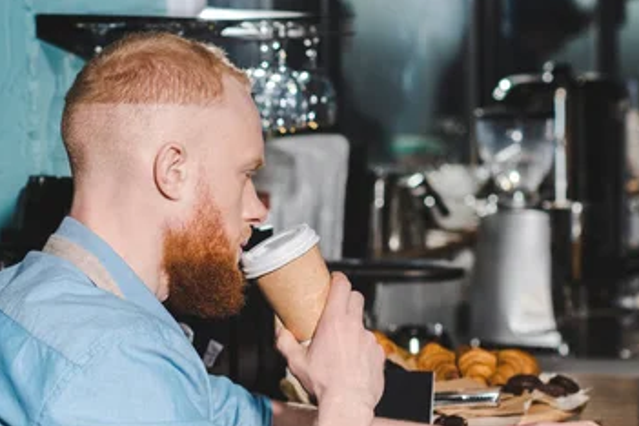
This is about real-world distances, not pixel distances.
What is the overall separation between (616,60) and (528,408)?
6.92 m

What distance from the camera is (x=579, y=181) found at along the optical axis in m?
4.01

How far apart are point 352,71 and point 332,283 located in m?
6.35

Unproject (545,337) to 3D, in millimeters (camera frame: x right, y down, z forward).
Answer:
(502, 277, 3361)

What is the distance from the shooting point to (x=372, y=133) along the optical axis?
26.7 feet

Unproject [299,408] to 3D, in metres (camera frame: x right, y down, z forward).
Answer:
(-0.03, 0.28, 2.15)

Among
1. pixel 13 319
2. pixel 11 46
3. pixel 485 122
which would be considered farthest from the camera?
pixel 485 122

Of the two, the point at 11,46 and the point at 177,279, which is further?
the point at 11,46

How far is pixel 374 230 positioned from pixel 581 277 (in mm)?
969

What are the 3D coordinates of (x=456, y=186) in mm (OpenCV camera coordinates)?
(488, -94, 5420)

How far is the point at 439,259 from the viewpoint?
5067 mm

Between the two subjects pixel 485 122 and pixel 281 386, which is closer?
pixel 281 386

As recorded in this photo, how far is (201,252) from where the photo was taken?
64.2 inches

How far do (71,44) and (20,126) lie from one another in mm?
212

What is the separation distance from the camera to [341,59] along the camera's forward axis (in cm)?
712

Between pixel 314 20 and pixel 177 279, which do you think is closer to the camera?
pixel 177 279

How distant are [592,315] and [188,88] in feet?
8.24

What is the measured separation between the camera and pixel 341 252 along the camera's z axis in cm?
438

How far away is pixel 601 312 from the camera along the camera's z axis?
13.1 feet

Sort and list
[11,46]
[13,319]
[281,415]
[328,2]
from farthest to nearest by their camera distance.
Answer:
1. [328,2]
2. [11,46]
3. [281,415]
4. [13,319]

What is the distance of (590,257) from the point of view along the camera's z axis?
4.02 metres

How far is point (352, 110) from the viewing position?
7959mm

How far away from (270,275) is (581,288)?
7.58ft
